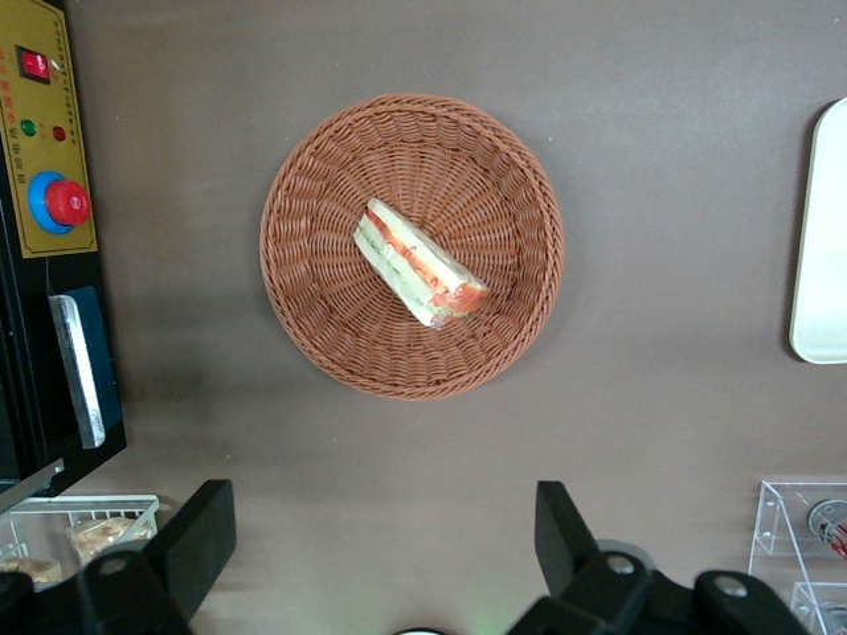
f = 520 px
The distance from the camera to the sandwich is forty-five centimetres.
In the wrist camera view, aligning the jaws with the sandwich takes a move of one centimetre right and six centimetres up.
